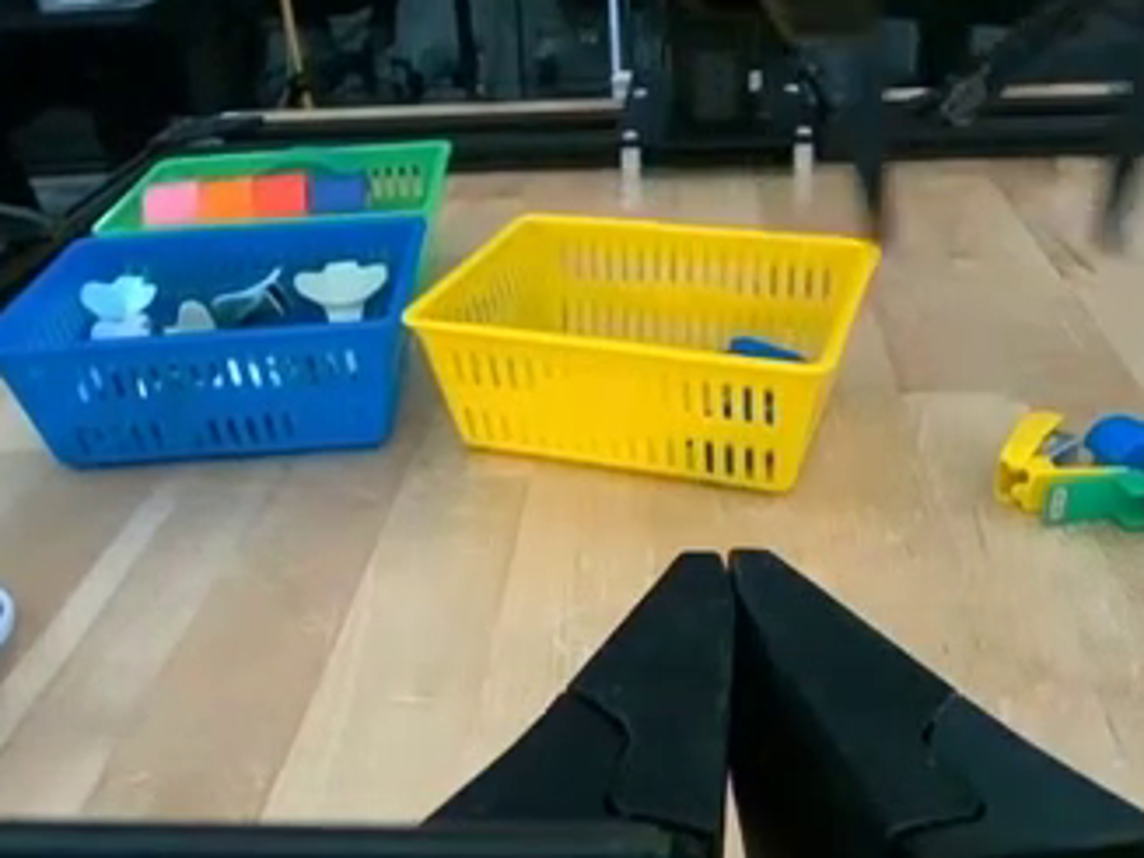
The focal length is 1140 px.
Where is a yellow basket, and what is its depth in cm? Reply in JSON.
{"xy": [582, 306], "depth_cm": 50.5}
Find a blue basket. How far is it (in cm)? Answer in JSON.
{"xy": [288, 386], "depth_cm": 40.9}
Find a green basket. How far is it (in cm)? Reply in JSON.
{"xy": [404, 166], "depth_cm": 58.7}
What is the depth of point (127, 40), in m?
2.160
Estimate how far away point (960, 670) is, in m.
0.307
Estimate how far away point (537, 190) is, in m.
0.691
